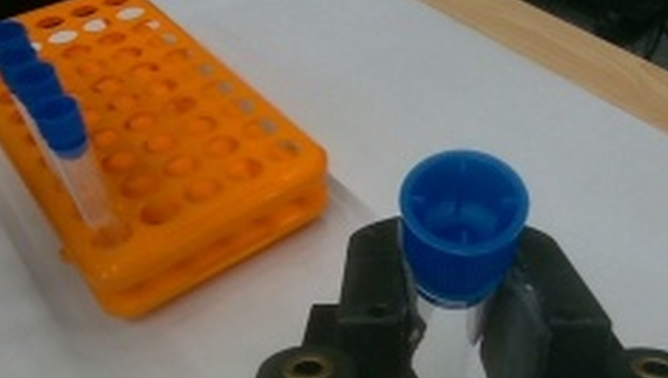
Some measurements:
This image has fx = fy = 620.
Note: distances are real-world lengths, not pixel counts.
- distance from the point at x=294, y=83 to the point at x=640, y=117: 24.5cm
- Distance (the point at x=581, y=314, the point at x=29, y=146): 31.7cm
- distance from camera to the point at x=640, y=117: 42.5cm
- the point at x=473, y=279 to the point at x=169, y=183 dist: 24.0cm
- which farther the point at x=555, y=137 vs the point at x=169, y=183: the point at x=555, y=137
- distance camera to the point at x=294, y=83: 44.0cm
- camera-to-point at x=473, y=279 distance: 8.1cm
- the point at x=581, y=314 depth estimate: 7.2cm
